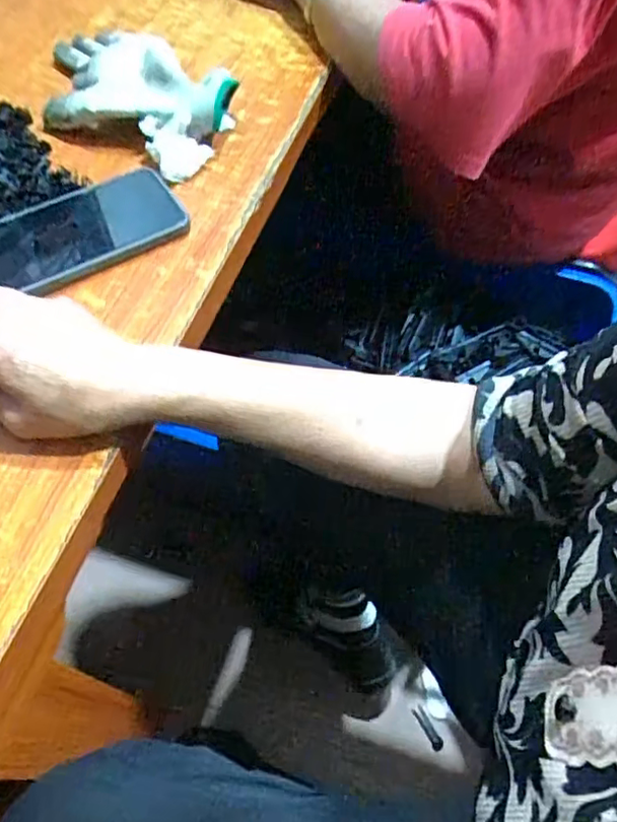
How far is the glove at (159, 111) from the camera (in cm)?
50.7
